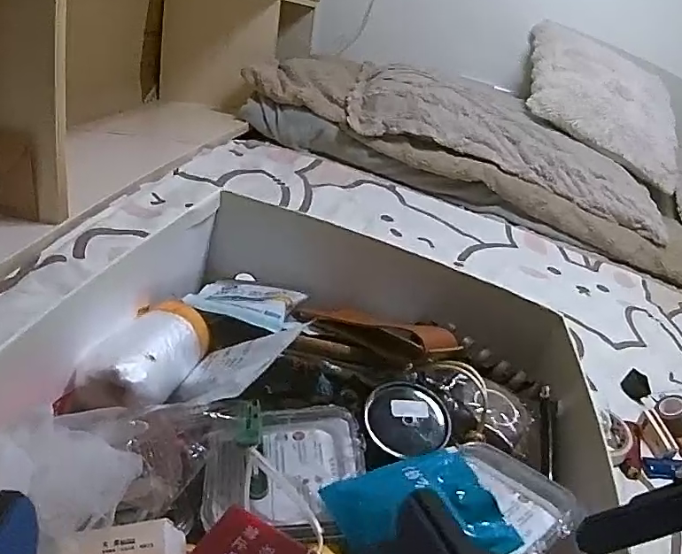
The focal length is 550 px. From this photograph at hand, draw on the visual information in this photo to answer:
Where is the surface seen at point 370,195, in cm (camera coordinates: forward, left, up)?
(84.2, -4.9, 12.7)

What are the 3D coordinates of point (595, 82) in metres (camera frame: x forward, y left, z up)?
(1.049, -0.574, 0.431)

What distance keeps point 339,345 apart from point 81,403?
14.9cm

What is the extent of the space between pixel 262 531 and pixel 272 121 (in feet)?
2.919

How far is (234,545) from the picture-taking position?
0.160m

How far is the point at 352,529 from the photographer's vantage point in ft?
0.654

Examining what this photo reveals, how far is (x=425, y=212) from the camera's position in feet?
2.767

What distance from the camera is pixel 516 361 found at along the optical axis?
377 mm

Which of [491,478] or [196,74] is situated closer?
[491,478]

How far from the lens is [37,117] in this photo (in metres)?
0.421

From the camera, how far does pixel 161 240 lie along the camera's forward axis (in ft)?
0.983

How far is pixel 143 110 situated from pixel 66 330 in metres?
0.877

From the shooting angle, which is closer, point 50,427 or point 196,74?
point 50,427

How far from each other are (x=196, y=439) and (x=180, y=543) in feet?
0.156

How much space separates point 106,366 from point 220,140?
27.20 inches

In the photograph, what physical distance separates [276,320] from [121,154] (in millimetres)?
508

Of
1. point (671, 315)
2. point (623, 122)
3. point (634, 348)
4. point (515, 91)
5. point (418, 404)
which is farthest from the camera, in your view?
point (515, 91)

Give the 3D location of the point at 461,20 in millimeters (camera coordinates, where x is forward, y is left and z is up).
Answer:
(1254, -332, 647)

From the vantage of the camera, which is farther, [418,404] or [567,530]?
[418,404]

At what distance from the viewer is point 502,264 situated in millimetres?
762

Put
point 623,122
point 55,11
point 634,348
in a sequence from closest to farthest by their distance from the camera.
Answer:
point 55,11 < point 634,348 < point 623,122

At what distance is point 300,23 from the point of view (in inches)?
51.53

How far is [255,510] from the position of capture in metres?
0.209
